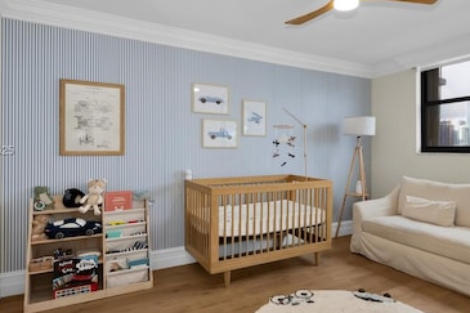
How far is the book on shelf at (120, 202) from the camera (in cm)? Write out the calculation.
Endpoints: (103, 201), (133, 201)
Actual size ≈ 25.3 cm
Size in the image = 133 − 103 = 30 px
Focal length ≈ 320 px
Distance = focal length × actual size / size in the image = 320 × 25.3 / 30 = 269.9 cm
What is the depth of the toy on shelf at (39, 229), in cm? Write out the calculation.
Endpoints: (40, 214), (37, 240)
Actual size ≈ 20.6 cm
Size in the image = √((40 − 37)² + (240 − 214)²) = 26 px
Distance = focal length × actual size / size in the image = 320 × 20.6 / 26 = 253.5 cm
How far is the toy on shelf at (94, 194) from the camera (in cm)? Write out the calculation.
Endpoints: (100, 178), (94, 214)
Actual size ≈ 30.3 cm
Size in the image = √((100 − 94)² + (214 − 178)²) = 36 px
Distance = focal length × actual size / size in the image = 320 × 30.3 / 36 = 269.3 cm
